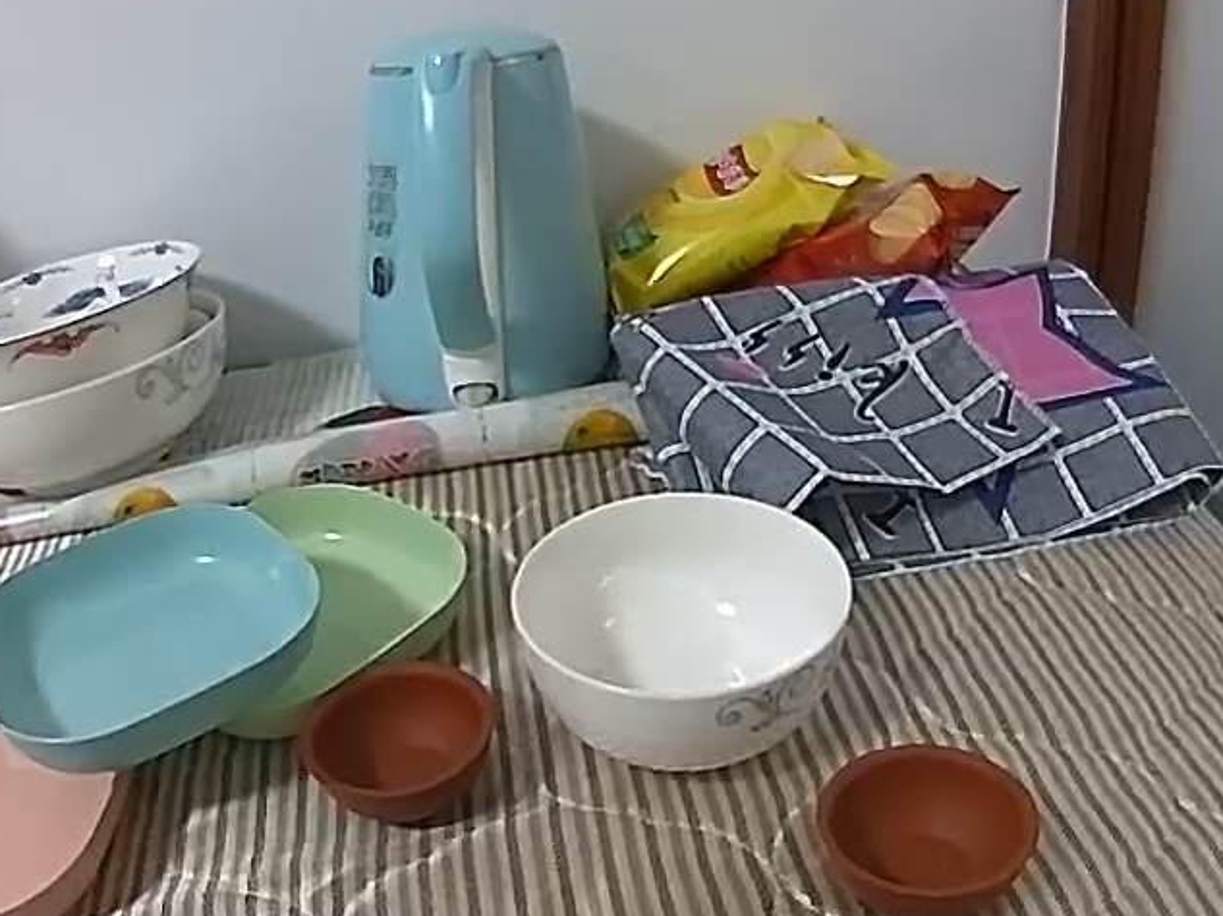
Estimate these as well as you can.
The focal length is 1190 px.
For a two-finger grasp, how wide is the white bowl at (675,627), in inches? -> 4.6 in
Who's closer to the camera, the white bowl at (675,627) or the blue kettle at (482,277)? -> The white bowl
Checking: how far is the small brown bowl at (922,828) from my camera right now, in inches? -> 15.8 in
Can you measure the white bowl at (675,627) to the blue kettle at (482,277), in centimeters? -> 23.7 cm
